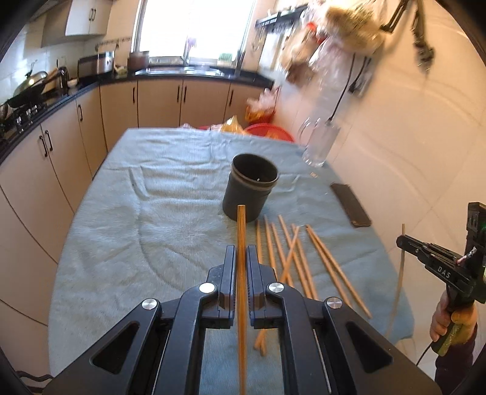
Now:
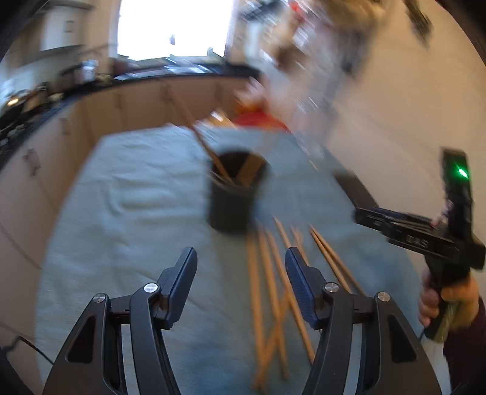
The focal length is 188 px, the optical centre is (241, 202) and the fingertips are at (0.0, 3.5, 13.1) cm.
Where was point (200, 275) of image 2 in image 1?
[218, 252]
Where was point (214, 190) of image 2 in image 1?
[234, 186]
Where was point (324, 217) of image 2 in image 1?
[320, 219]
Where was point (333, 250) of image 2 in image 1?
[324, 246]
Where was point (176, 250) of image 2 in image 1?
[198, 231]
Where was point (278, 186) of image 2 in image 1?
[283, 189]
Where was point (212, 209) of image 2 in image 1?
[230, 202]
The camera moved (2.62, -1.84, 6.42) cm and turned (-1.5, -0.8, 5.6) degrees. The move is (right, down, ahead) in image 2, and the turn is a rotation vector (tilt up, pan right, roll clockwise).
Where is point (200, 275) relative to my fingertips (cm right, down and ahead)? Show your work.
Match in image 1: (218, 252)
Lens distortion: too large to triangulate
Estimated depth ≈ 22.4 cm
Right of the camera ≈ -5.2 cm
Down from the camera ≈ 9.3 cm
From the fingertips = (right, down, depth) − fingertips = (-5.2, 9.3, 22.4) − (0.0, 3.5, 13.1) = (-5.2, 5.8, 9.3) cm
If I closed now, would that point be between the fingertips? no
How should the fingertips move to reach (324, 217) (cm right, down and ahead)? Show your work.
Match in image 1: (320, 219)
Lens distortion: small
With the camera's turn undone = (320, 219) rotated by (1.5, 0.8, -5.6) degrees = (324, 206)
Shift in y = 206 − 217 = -11 px
Pixels from centre = 206 − 202 = 4 px
Depth = (focal length × move down − pixels from centre × move ahead) ÷ shift = (188 × (-1.84) − 4 × 6.42) ÷ (-11) = (-345.92 − 25.68) ÷ (-11) = -371.6 ÷ (-11) = 33.8 cm
Right of the camera ≈ 16.2 cm
Down from the camera ≈ 2.9 cm
From the fingertips = (right, down, depth) − fingertips = (16.2, 2.9, 33.8) − (0.0, 3.5, 13.1) = (16.2, -0.6, 20.7) cm
If I closed now, would that point be between the fingertips? no
